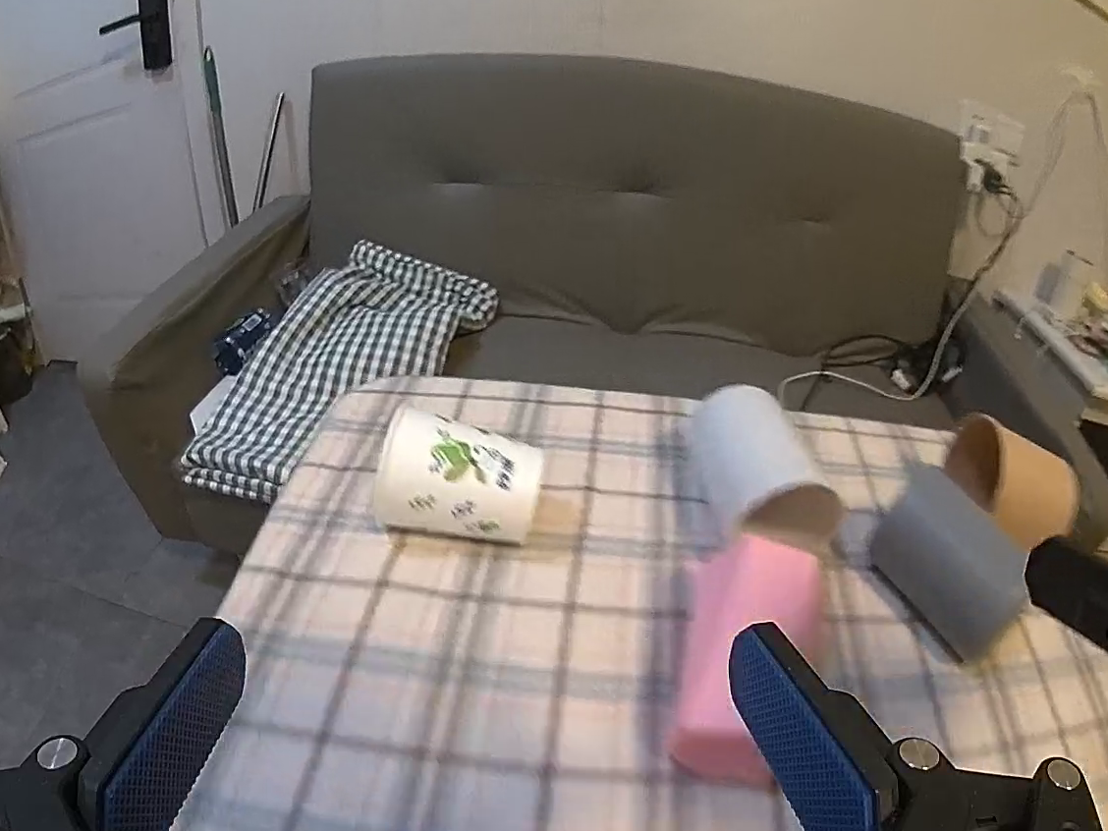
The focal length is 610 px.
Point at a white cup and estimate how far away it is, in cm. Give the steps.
Position in the image: (444, 476)
Edges: (380, 462), (536, 504)
Size in pixels = √((536 - 380)² + (504 - 462)²) = 162 px
True size ≈ 8.2 cm
Depth = focal length × true size / size in pixels = 610 × 8.2 / 162 = 30.9 cm
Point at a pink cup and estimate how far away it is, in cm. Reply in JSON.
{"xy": [754, 579], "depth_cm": 24.1}
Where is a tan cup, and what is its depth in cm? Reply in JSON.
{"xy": [984, 459], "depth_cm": 32.1}
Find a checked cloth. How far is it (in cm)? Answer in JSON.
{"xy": [389, 312], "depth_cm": 86.1}
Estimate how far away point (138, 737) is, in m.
0.069
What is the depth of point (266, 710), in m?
0.253
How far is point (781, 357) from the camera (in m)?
0.915
